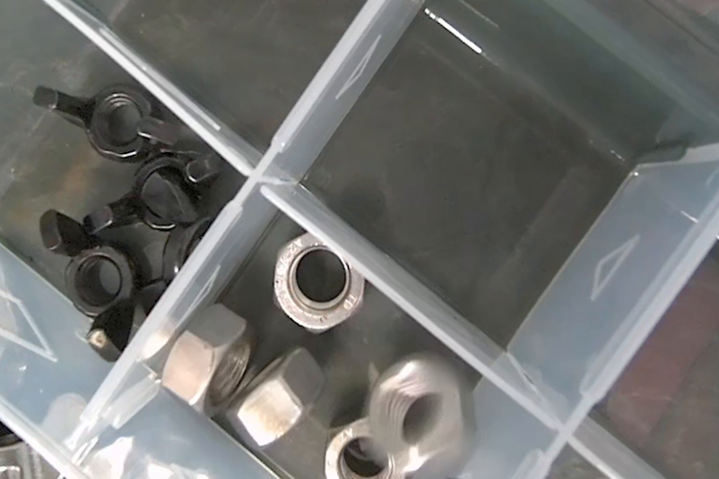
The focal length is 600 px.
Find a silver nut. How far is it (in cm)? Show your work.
Location: (317, 284)
Edges: (277, 256), (350, 315)
Size in pixels = sqrt((350 - 277)^2 + (315 - 256)^2) = 94 px
Real size: about 2.4 cm
Distance from the camera = focal length * real size / size in pixels = 600 * 2.4 / 94 = 15.3 cm
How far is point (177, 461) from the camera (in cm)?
14.1
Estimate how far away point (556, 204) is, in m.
0.166
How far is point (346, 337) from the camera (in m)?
0.170
